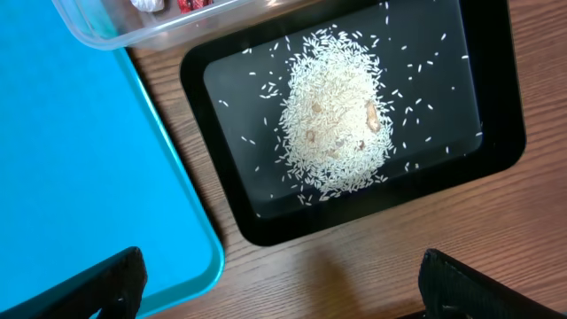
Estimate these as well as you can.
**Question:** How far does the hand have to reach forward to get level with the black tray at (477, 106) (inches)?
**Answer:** Estimated 8.2 inches.

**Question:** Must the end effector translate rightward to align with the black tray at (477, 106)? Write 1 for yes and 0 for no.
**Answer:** 1

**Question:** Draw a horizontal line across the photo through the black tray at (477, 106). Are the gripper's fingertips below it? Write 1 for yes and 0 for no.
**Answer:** 1.

